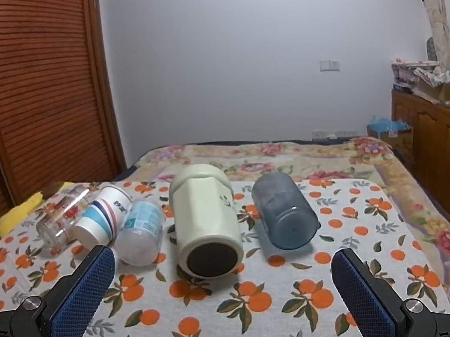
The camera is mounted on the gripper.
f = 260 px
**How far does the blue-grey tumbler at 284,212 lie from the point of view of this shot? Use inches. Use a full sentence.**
The camera is separated from the blue-grey tumbler at 284,212 by 11.7 in.

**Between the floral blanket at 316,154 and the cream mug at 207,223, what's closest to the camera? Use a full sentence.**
The floral blanket at 316,154 and the cream mug at 207,223 differ in depth, and the closer of them is the cream mug.

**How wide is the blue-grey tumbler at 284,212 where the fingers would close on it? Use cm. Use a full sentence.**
Measured across, the blue-grey tumbler at 284,212 comes to 6.2 cm.

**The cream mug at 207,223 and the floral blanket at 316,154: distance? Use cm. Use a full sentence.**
In the real scene, the cream mug at 207,223 and the floral blanket at 316,154 are separated by 115.5 cm, point to point.

